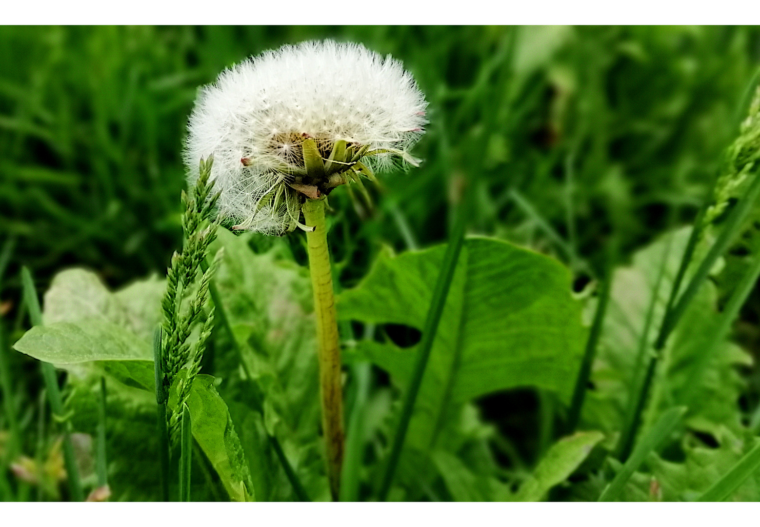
Q1. Give me the longest visible dimension of the dandelion seed. Tell me briefly.
A1. Somewhere around 4.2 centimetres.

Q2. Tell me the distance from the viewpoint to the dandelion stem near <325, 340>. Tell me briefly.
A2. That's 22.3 centimetres.

Q3. Can you estimate how wide the grass stem near <426, 344> actually is? Tell me briefly.
A3. Around 0.2 centimetres, I'd say.

Q4. Not the pixel distance, the real one: how far is the dandelion stem near <325, 340> from the grass stem near <426, 344>? Tell me briefly.
A4. ~2.1 centimetres

Q5. Grasp planning: width of the dandelion stem near <325, 340>? Tell me briefly.
A5. I'd say 0.4 centimetres.

